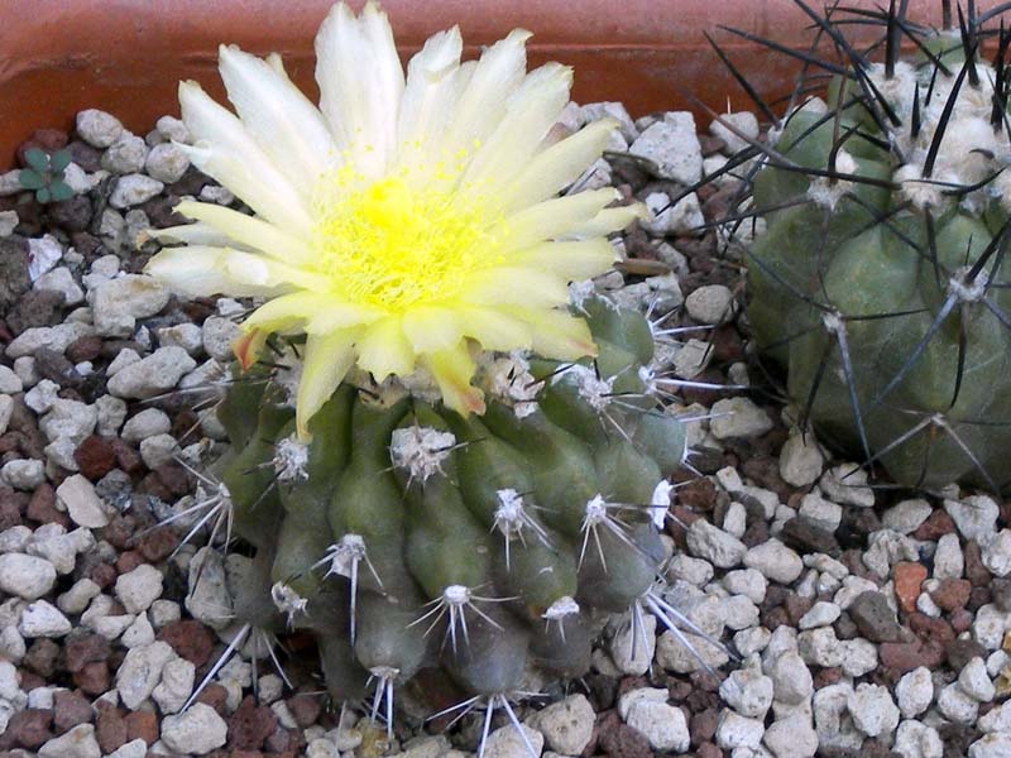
[request] How broad is the yellow flower petal at (239, 161) (millimeters)?
[reply] I'd put it at 6mm.
[request] What would a ruler say the white gravel stone at (152, 374) is, lengthwise (millimeters)?
[reply] About 13mm.
[request] Could a parallel gripper set to 10mm close around the flower center? Answer yes or no.
[reply] No
